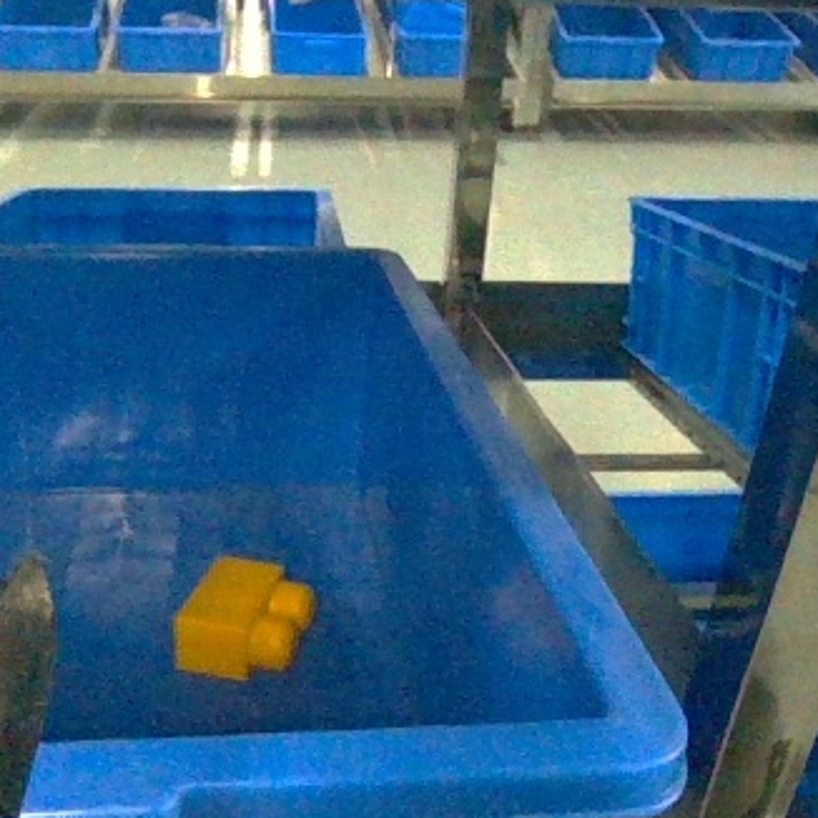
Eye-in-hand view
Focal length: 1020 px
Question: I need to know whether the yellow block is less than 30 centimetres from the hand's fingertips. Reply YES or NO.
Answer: NO.

